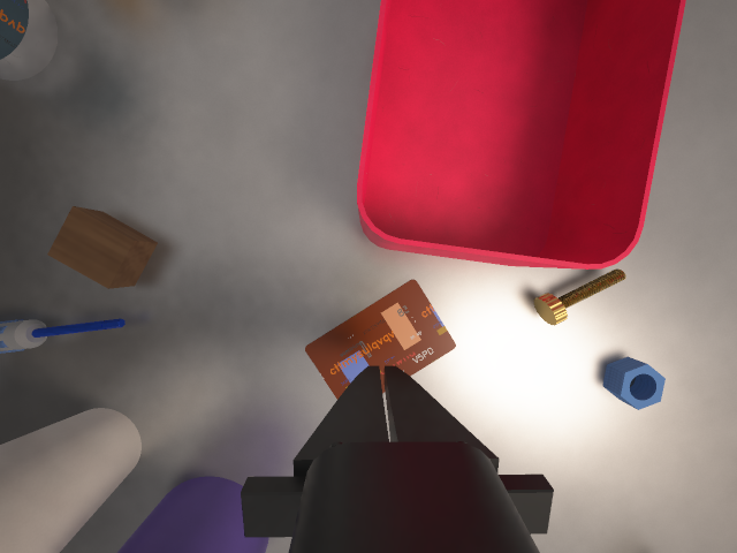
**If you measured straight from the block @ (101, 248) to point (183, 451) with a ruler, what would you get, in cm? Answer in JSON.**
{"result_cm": 14}

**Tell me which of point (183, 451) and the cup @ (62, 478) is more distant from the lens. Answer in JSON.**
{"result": "point (183, 451)"}

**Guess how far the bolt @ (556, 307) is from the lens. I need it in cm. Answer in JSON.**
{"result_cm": 17}

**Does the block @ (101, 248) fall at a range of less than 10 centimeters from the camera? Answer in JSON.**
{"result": false}

